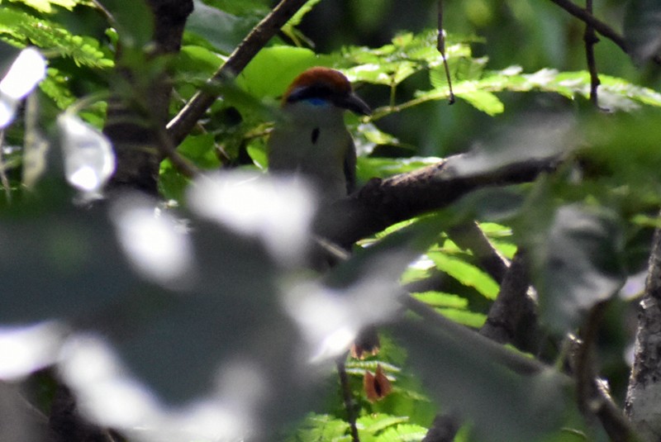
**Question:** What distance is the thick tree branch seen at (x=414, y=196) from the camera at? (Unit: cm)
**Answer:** 103.4 cm.

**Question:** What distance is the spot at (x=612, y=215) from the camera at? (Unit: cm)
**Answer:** 55.3 cm.

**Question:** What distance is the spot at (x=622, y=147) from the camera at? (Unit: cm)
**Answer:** 52.0 cm.

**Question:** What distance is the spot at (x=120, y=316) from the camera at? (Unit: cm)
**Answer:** 49.0 cm.

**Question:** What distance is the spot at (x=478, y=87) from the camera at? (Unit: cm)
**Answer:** 140.0 cm.

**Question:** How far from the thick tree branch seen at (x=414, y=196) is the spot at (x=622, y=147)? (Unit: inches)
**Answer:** 20.3 in.

